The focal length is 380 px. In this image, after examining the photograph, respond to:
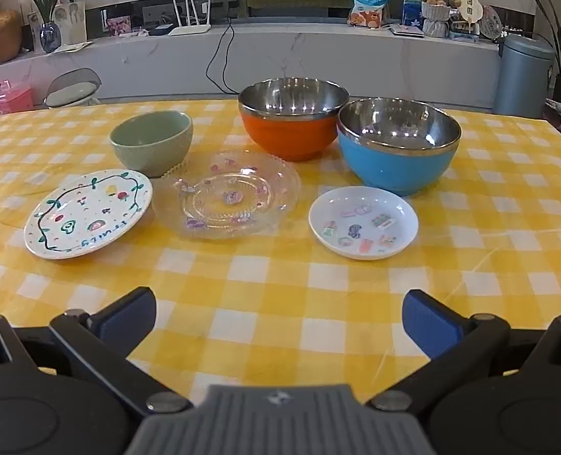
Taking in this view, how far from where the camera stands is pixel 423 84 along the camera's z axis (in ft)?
5.170

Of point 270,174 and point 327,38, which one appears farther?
point 327,38

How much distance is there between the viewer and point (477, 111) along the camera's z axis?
159.3cm

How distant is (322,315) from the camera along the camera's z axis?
10.65 inches

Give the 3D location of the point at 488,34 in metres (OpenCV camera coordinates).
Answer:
(1.006, -0.910, 1.477)

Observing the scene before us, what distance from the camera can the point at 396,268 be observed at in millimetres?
304

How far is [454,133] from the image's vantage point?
350 millimetres

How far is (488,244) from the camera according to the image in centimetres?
31.8

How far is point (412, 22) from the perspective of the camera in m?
1.594

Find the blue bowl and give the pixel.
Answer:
(398, 142)

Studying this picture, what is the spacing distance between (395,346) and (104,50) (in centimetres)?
197.6

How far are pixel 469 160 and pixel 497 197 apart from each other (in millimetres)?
80

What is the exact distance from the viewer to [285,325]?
265 millimetres

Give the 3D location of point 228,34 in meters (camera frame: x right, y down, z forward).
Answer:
(-0.236, -0.862, 1.559)

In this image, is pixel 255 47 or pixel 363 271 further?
pixel 255 47

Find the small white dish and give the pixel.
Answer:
[363,222]

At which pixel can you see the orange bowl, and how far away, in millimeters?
(293, 125), 381 millimeters

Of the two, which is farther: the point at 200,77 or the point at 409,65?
the point at 200,77

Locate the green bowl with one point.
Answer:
(152, 142)

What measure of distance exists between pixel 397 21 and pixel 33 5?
7.100 ft

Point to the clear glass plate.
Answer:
[230,195]

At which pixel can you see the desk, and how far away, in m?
(516, 265), 0.295 m

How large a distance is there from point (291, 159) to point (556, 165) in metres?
0.367
